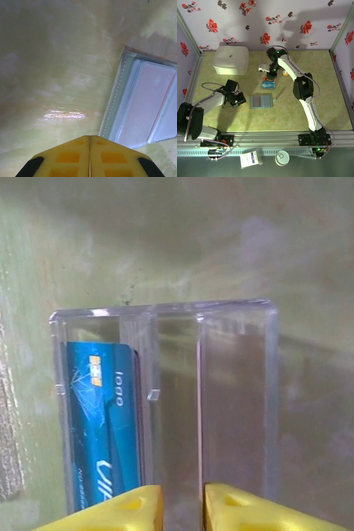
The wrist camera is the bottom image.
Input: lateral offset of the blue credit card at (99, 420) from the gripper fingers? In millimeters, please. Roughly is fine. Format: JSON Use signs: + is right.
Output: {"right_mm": -28}
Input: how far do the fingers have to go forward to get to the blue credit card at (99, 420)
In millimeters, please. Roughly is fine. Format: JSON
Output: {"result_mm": 34}
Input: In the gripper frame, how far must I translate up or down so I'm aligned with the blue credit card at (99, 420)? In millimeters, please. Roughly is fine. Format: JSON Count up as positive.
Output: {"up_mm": 2}
